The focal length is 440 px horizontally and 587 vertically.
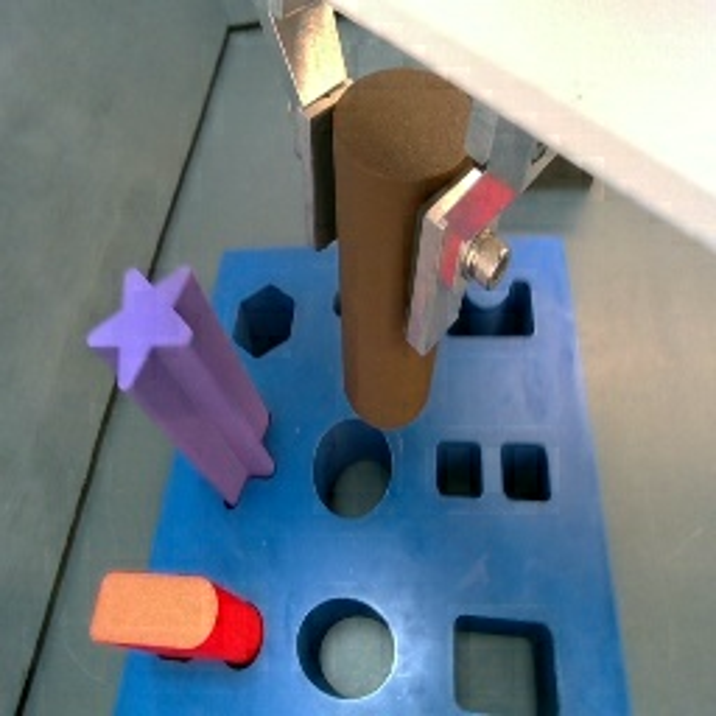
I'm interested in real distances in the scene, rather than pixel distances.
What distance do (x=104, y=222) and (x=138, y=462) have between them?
160 millimetres

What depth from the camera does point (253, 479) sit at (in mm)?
243

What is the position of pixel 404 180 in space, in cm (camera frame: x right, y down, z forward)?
(1.5, -3.7, 11.9)

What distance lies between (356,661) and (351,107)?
0.694ft

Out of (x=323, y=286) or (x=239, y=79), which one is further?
(x=239, y=79)

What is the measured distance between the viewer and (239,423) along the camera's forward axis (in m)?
0.203

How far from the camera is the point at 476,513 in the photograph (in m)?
0.216

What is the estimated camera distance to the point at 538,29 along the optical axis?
2.68 inches

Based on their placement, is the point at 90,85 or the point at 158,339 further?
the point at 90,85

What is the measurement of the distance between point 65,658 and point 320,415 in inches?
7.81

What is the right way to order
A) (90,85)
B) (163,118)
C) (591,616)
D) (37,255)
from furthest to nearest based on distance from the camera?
1. (163,118)
2. (90,85)
3. (37,255)
4. (591,616)

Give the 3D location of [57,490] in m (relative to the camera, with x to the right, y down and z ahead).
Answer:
(-0.201, 0.067, 0.298)

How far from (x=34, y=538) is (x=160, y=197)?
0.239 m

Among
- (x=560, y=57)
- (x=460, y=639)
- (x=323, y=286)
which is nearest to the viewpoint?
(x=560, y=57)

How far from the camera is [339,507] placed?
271 millimetres

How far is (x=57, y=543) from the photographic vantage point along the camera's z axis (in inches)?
11.42

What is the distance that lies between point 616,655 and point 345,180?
0.184 m

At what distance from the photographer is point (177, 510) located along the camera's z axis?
0.243 metres

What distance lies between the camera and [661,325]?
29.2cm

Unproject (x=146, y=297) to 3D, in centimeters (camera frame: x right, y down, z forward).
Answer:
(-7.9, -1.8, 17.0)

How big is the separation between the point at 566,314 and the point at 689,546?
0.380ft

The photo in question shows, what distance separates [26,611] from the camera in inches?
10.69

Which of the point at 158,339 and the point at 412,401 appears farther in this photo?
the point at 412,401
